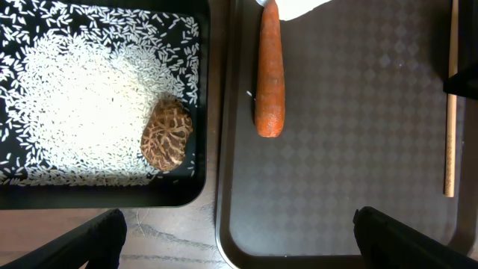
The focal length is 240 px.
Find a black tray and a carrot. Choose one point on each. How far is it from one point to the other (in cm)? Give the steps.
Black tray: pixel (172, 190), depth ≈ 23.4 cm
Carrot: pixel (269, 113), depth ≈ 22.3 cm
Difference across the image ≈ 11.9 cm
Depth difference = 23.4 - 22.3 = 1.1 cm
Total distance = √(difference across the image² + depth difference²) = √(11.9² + 1.1²) = 12.0 cm
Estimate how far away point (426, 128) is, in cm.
27.9
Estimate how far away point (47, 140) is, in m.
0.219
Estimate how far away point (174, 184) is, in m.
0.237
